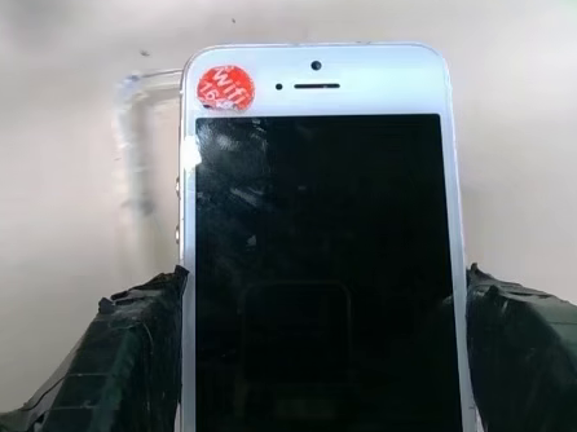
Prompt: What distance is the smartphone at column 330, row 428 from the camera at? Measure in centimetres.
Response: About 9.2 cm from the camera.

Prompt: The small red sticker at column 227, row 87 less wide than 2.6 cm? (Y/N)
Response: Y

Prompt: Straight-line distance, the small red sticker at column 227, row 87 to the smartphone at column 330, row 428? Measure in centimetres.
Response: About 7.1 cm, straight-line.

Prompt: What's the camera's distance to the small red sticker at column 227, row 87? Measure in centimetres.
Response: 10.7 cm or so.

